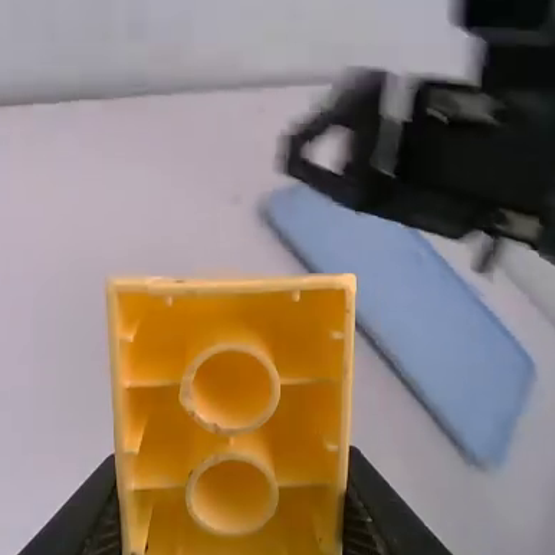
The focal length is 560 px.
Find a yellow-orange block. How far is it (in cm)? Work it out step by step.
Position in the image: (232, 437)
Opposite edges: (115, 439), (350, 436)
Size in the image = √((350 − 115)² + (439 − 436)²) = 235 px
Real size ≈ 3.3 cm
Distance = focal length × real size / size in the image = 560 × 3.3 / 235 = 7.9 cm
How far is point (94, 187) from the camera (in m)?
0.52
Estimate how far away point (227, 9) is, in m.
0.66
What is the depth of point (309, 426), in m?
0.08
